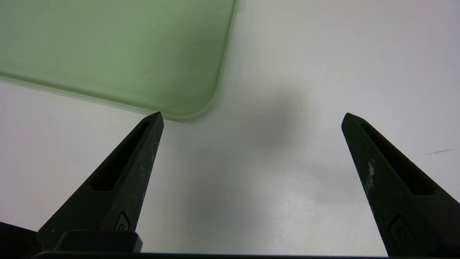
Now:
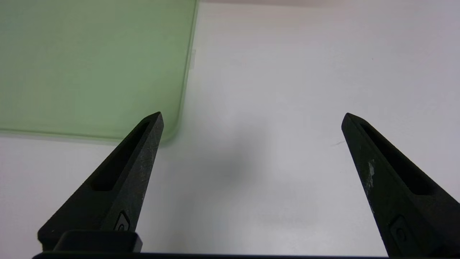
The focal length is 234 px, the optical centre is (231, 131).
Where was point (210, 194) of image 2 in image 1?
[247, 190]
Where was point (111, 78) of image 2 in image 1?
[131, 15]
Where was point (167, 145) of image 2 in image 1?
[199, 119]
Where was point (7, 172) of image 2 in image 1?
[12, 125]
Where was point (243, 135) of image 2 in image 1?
[302, 119]
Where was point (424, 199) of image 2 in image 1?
on the gripper
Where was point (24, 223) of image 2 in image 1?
[35, 187]
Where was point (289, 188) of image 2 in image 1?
[352, 200]
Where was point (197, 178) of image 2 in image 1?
[233, 167]
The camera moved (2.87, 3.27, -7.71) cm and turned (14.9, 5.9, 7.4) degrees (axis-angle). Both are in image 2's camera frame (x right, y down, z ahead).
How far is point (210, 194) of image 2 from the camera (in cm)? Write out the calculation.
In image 1: (247, 190)
Lens distortion: small
Without the rotation = (247, 190) rotated by (-14.9, -5.9, -7.4) degrees = (236, 259)
Disparity in y = 259 - 194 = 65 px
Pixels from centre = 259 - 131 = 128 px
Depth = (focal length * move down - pixels from centre * move ahead) / disparity = (234 * 3.27 - 128 * (-7.71)) / 65 = (765.18 - (-986.88)) / 65 = 1752.06 / 65 = 27.0 cm
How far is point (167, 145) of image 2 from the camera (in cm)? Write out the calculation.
In image 1: (199, 119)
Lens distortion: small
Without the rotation = (199, 119) rotated by (-14.9, -5.9, -7.4) degrees = (176, 187)
Disparity in y = 187 - 145 = 42 px
Pixels from centre = 187 - 131 = 56 px
Depth = (focal length * move down - pixels from centre * move ahead) / disparity = (234 * 3.27 - 56 * (-7.71)) / 42 = (765.18 - (-431.76)) / 42 = 1196.94 / 42 = 28.5 cm
